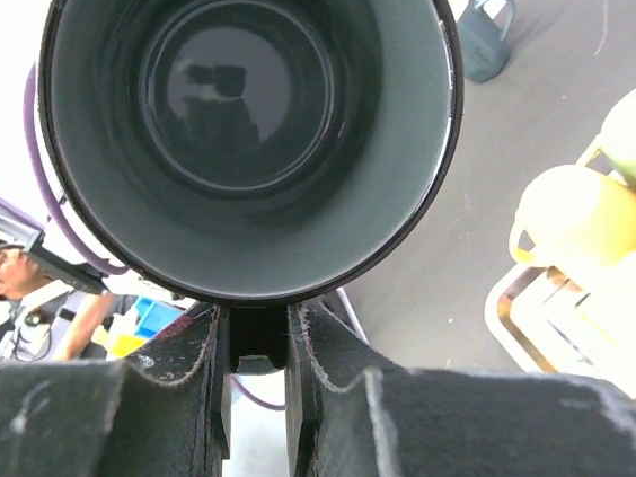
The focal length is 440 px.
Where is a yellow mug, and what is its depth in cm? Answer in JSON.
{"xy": [576, 214], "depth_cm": 31.0}
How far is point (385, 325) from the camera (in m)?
0.57
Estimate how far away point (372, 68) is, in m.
0.12
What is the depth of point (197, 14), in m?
0.12
